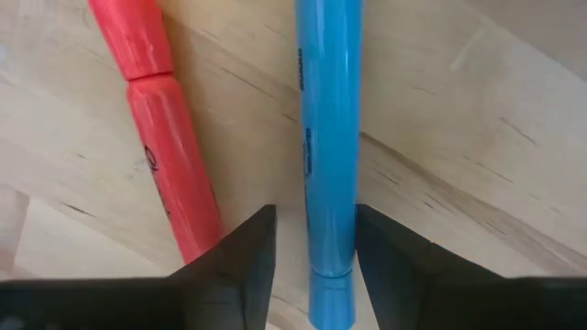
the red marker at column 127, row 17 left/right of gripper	left
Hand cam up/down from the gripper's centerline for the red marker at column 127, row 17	up
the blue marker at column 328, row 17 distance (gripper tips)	6.6cm
